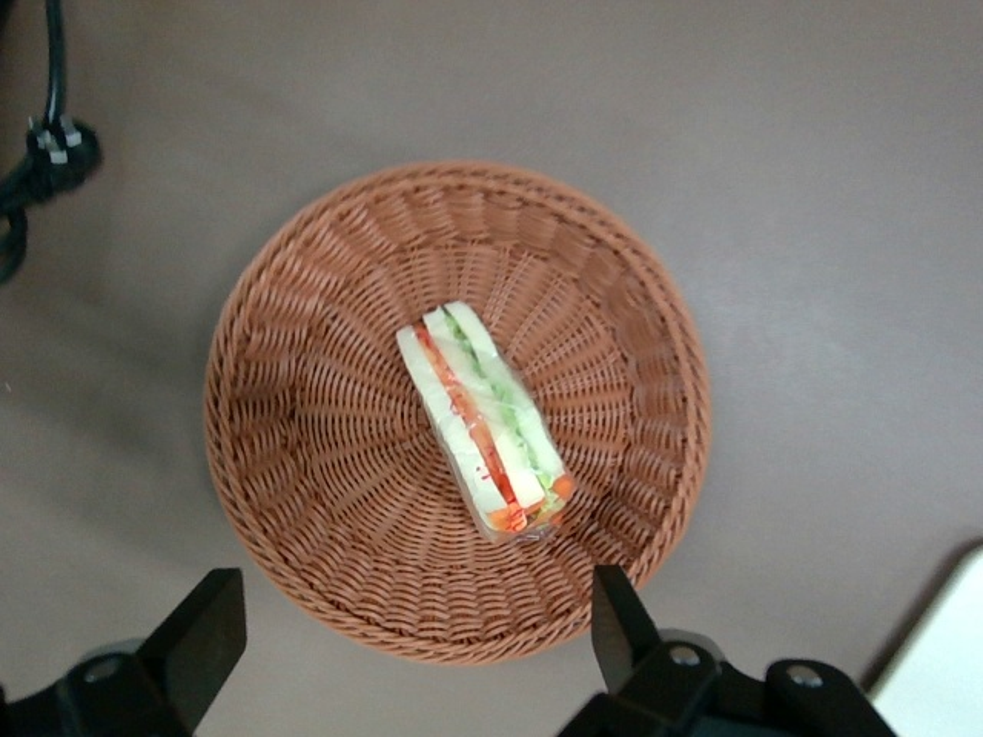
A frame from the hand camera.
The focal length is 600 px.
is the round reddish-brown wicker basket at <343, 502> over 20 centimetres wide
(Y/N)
Y.

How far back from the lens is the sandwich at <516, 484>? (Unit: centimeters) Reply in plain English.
About 27.1 centimetres from the camera.

